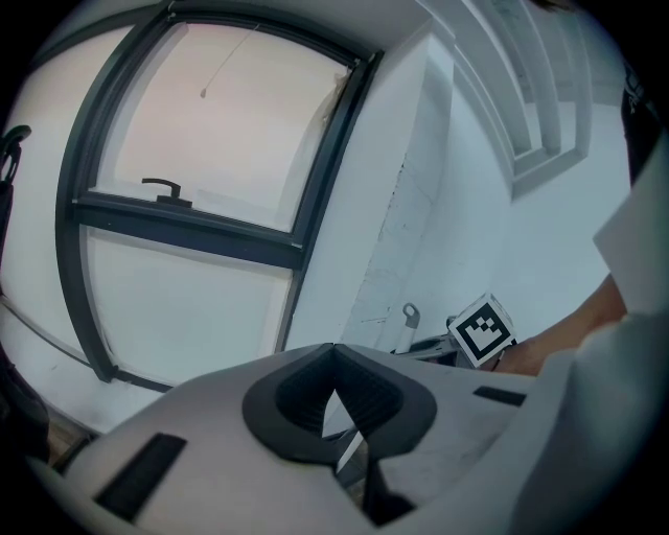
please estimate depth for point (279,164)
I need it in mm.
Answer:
The depth is 440 mm.
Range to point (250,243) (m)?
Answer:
0.429 m or so.
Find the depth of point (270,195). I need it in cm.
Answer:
That's 46.3 cm.
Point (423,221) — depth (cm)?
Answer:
It's about 26.9 cm away.
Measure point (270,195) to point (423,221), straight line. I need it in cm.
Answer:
Estimated: 44.5 cm.
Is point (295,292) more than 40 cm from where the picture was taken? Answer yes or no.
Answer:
yes
